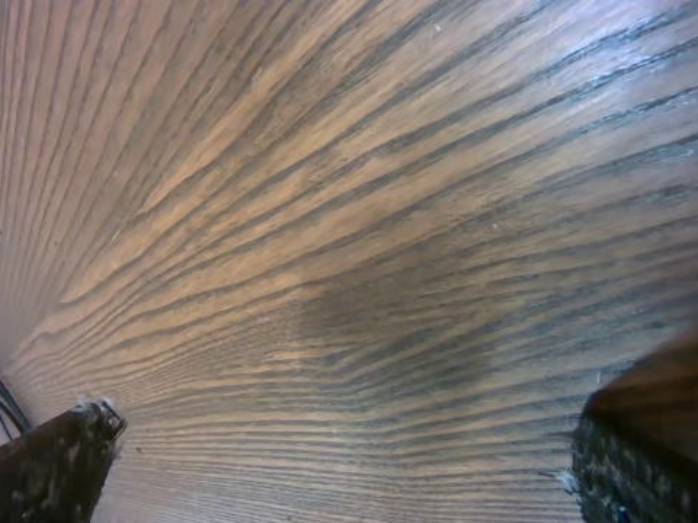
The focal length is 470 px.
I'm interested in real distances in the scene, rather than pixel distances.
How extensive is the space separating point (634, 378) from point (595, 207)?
33 mm

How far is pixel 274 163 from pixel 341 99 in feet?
0.094

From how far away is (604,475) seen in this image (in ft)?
0.275

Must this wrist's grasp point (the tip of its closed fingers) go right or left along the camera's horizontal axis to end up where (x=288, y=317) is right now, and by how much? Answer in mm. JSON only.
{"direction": "left", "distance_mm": 18}

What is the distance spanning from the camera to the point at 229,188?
0.138 metres

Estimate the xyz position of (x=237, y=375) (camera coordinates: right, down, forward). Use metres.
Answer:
(-0.042, 0.043, 0.177)

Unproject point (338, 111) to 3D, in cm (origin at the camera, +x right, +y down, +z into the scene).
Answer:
(-0.2, -3.3, 10.4)

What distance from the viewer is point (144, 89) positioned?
5.68 inches

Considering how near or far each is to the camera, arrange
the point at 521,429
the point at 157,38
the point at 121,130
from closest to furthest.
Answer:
the point at 521,429 → the point at 157,38 → the point at 121,130

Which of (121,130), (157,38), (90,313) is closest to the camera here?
(157,38)

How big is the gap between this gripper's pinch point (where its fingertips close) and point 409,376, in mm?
31

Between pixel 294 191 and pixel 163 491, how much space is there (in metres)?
0.250

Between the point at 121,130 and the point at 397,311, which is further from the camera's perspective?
the point at 121,130

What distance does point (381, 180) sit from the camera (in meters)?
0.104

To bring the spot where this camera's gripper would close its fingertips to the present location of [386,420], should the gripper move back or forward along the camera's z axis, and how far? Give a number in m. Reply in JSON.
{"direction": "forward", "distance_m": 0.039}

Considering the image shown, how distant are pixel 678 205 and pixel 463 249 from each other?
3.8 cm

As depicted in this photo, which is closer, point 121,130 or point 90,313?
point 121,130

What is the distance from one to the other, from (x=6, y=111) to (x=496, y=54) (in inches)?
9.13

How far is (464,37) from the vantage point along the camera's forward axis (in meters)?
0.082

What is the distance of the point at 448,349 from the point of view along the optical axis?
4.34 inches

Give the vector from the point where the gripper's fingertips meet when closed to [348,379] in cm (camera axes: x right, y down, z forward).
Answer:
(0.0, 0.0, 4.2)

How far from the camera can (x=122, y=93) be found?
0.153 meters

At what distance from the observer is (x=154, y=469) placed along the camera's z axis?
0.281 meters

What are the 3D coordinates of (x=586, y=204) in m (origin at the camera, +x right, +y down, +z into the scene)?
(0.041, -0.010, 0.080)

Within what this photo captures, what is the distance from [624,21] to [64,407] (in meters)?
0.417

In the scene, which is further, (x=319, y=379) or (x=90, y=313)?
(x=90, y=313)

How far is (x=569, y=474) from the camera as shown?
0.103 m
